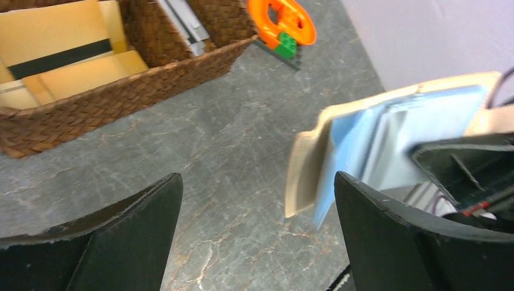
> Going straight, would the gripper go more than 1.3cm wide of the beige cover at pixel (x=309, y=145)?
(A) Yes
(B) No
(A)
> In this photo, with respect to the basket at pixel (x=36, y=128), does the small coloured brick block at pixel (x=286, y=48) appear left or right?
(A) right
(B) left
(A)
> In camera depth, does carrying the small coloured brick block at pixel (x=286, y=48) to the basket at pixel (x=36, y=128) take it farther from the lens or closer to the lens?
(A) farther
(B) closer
(B)
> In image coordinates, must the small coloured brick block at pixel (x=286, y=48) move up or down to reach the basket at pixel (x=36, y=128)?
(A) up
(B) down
(B)
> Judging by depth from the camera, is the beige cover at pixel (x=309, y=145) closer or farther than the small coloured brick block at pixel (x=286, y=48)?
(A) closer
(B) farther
(A)
